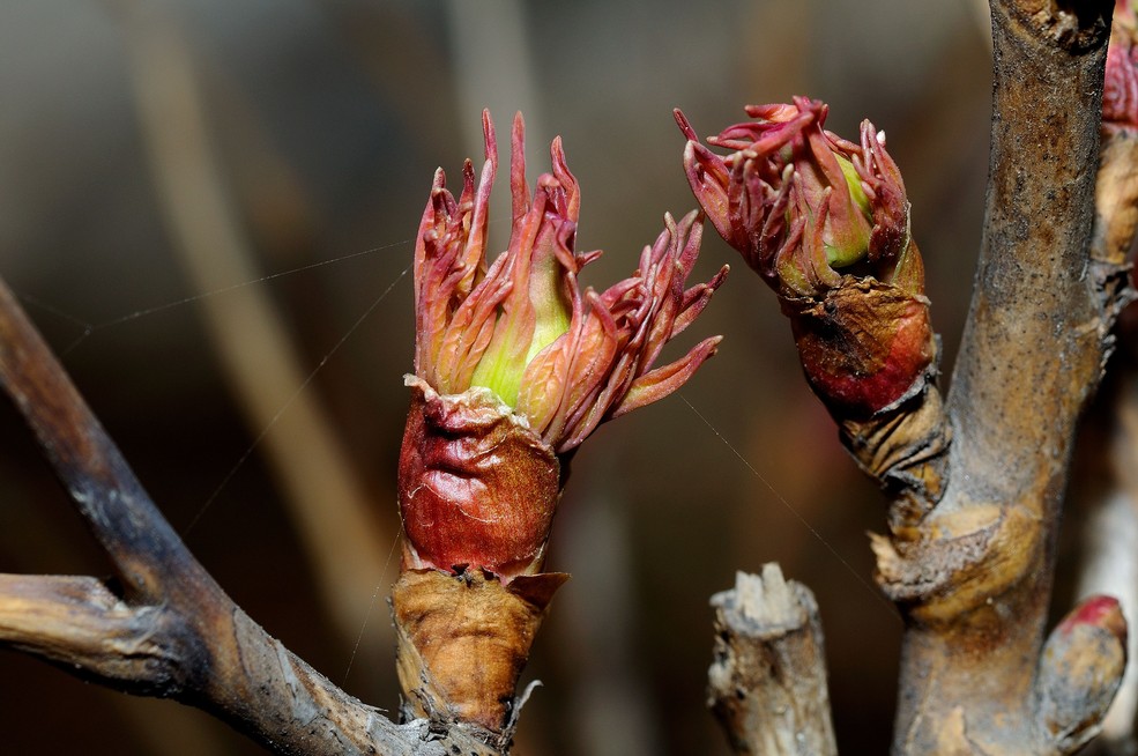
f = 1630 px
Would the peony bud at (x=523, y=360) go between two walls 0.035 metres apart?
[1] Yes [2] No
1
Along whichever side is longest, how long is the peony bud at (x=523, y=360)?
[1] 0.040 metres [2] 0.062 metres
1
How far does the camera sit from the dried brown sheath at base at (x=466, y=642)?
[1] 0.089 metres [2] 0.148 metres
2
Please give distance of the peony bud at (x=523, y=360) from the dried brown sheath at base at (x=466, y=642).
[1] 0.026 metres [2] 0.037 metres [3] 0.054 metres [4] 0.077 metres
1
How much is the width of the dried brown sheath at base at (x=466, y=642)?
[1] 0.014 metres [2] 0.027 metres
1
